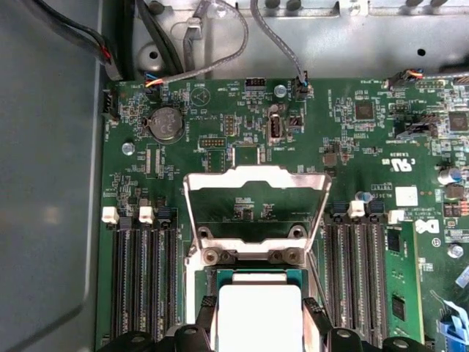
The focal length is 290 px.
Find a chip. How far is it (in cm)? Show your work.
Location: (363, 108)
Opposite edges: (364, 101), (364, 119)
Size in pixels = 119 − 101 = 18 px
Actual size ≈ 1.2 cm
Distance = focal length × actual size ÷ size in pixels = 290 × 1.2 ÷ 18 = 19.3 cm
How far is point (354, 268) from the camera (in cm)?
16.5
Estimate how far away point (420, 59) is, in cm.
19.7
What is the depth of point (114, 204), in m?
0.175
